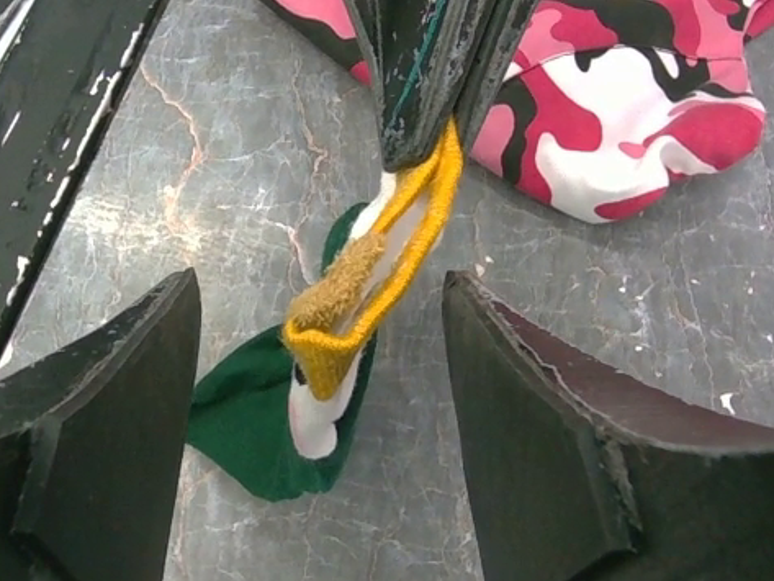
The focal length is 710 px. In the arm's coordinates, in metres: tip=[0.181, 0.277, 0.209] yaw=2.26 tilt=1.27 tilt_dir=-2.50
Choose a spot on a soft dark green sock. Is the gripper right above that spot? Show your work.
Soft dark green sock: pixel (238, 419)
Going straight down, the gripper lands at: (321, 284)
Error right in the picture ≈ -0.011 m
Error up in the picture ≈ -0.012 m
Picture right, in the arm's axes = (cos(yaw), sin(yaw)) = (cos(2.26), sin(2.26)) = (-0.636, 0.772)
Picture up, in the arm's axes = (-sin(yaw), cos(yaw)) = (-0.772, -0.636)
Move = error right × picture right + error up × picture up = -0.011 × (-0.636, 0.772) + (-0.012) × (-0.772, -0.636) = (0.016, -0.001) m
Goal = tip + move = (0.181, 0.277) + (0.016, -0.001) = (0.197, 0.276) m
Length of the move = √(0.016² + (-0.001)²) = 0.016 m
Lined up (within 0.02 m)? 0.016 < 0.02, so yes
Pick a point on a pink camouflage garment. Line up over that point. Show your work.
Pink camouflage garment: pixel (629, 112)
Going straight down, the gripper lands at: (321, 284)
Error right in the picture ≈ 0.189 m
Error up in the picture ≈ 0.148 m
Picture right, in the arm's axes = (cos(yaw), sin(yaw)) = (cos(2.26), sin(2.26)) = (-0.636, 0.772)
Picture up, in the arm's axes = (-sin(yaw), cos(yaw)) = (-0.772, -0.636)
Move = error right × picture right + error up × picture up = 0.189 × (-0.636, 0.772) + 0.148 × (-0.772, -0.636) = (-0.234, 0.052) m
Goal = tip + move = (0.181, 0.277) + (-0.234, 0.052) = (-0.053, 0.329) m
Length of the move = √((-0.234)² + 0.052²) = 0.240 m
Lined up already (within 0.02 m)? 0.240 ≥ 0.02, so no
